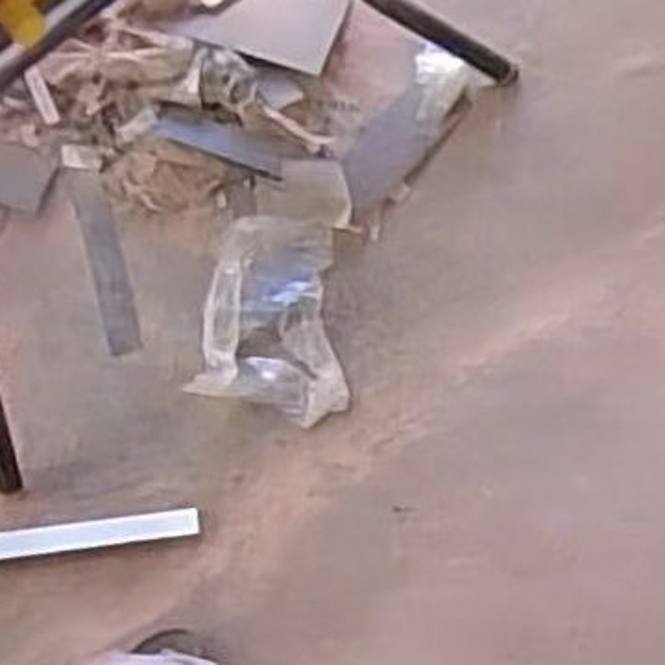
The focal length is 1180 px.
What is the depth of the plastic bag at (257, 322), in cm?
150.6
